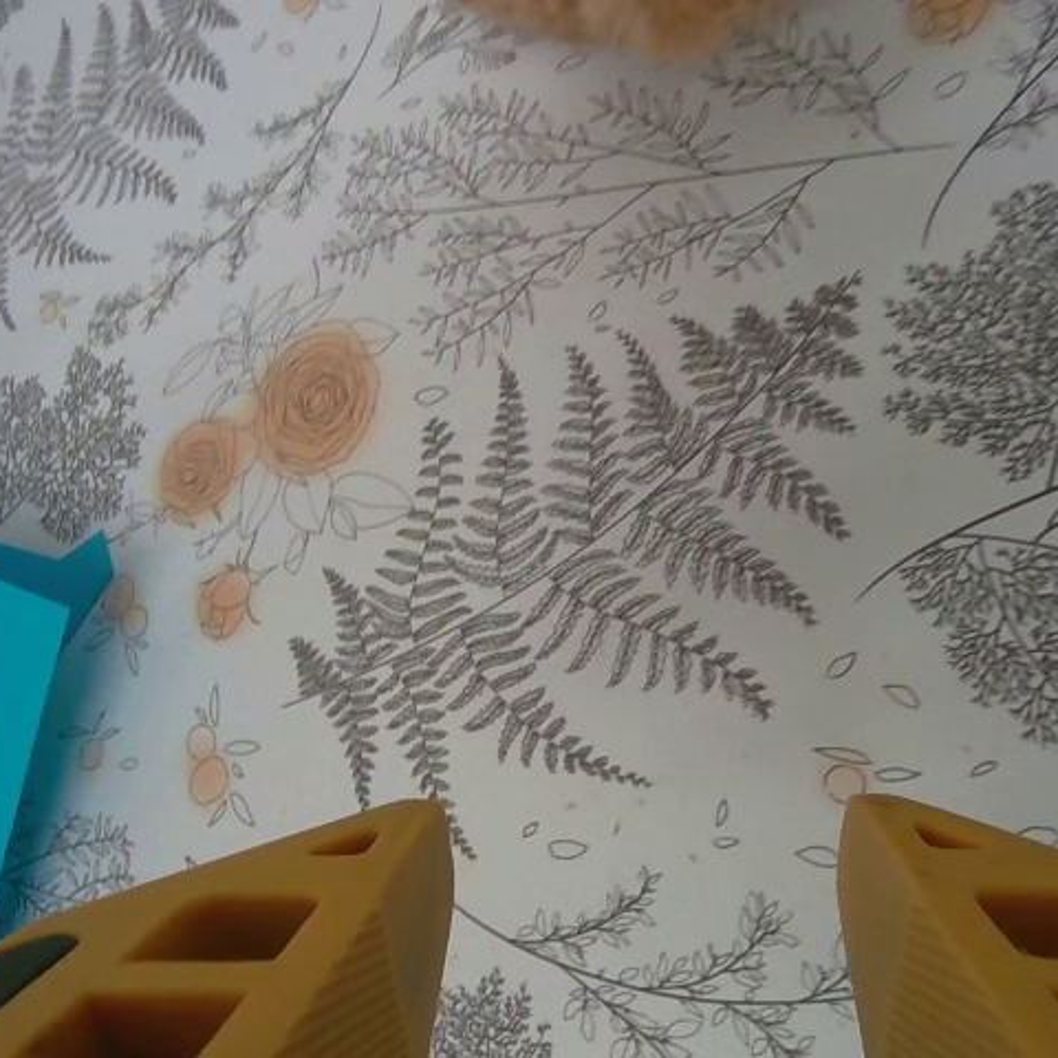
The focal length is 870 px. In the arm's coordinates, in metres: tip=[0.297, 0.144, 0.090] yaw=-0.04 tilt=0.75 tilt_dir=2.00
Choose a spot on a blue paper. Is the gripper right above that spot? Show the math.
Blue paper: pixel (1, 633)
Where the gripper would land: (807, 782)
Error right in the image ≈ -0.189 m
Error up in the image ≈ 0.031 m
Image right, in the arm's axes = (cos(yaw), sin(yaw)) = (cos(-0.04), sin(-0.04)) = (0.999, -0.040)
Image up, in the arm's axes = (-sin(yaw), cos(yaw)) = (0.040, 0.999)
Move = error right * image right + error up * image up = -0.189 * (0.999, -0.040) + 0.031 * (0.040, 0.999) = (-0.188, 0.039) m
Target = tip + move = (0.297, 0.144) + (-0.188, 0.039) = (0.109, 0.183) m
Length of the move = sqrt((-0.188)^2 + 0.039^2) = 0.192 m
Lined up (within 0.02 m)? 0.192 >= 0.02, so no
